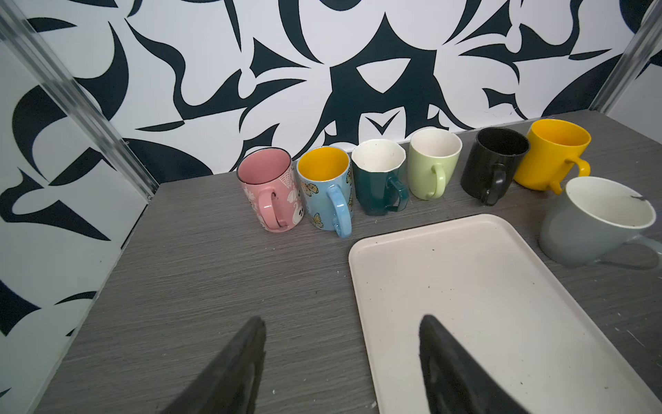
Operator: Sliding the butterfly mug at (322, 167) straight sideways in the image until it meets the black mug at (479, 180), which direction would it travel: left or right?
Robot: Right.
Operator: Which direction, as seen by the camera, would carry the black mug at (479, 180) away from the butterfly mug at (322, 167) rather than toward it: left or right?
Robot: Right.
